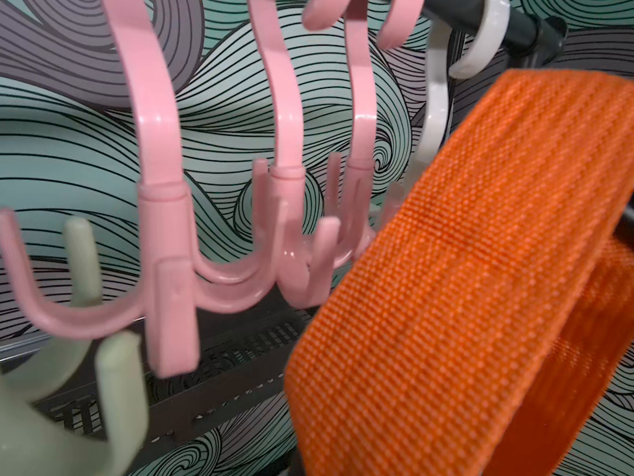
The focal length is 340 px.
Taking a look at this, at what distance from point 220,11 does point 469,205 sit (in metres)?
0.420

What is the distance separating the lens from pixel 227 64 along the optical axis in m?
0.411

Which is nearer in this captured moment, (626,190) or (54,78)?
(626,190)

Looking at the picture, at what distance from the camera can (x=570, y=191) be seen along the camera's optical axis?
0.212ft

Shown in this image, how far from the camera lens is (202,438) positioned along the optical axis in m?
0.588

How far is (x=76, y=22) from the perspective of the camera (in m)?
0.316

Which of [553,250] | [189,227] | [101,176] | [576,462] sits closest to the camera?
[553,250]

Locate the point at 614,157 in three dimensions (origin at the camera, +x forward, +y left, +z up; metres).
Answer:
(0.062, -0.056, 0.014)

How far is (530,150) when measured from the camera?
72 millimetres

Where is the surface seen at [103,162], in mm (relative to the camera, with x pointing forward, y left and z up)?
(369, 224, 76)

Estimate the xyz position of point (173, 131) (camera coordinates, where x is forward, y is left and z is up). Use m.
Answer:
(0.080, 0.033, 0.023)

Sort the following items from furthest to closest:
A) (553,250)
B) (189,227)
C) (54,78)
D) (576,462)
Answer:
(576,462) → (54,78) → (189,227) → (553,250)

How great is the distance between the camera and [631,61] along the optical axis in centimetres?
42.2

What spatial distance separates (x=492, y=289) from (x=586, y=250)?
0.68 inches

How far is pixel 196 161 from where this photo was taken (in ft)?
1.405

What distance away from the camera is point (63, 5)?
0.307m

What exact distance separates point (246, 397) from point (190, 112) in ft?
1.015

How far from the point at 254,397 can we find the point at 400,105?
48.8cm

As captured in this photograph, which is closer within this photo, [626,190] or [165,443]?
[626,190]

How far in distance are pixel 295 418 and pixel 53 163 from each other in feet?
1.261

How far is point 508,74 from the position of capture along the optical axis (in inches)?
3.27

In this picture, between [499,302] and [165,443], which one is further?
[165,443]

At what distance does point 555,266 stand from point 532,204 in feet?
0.041
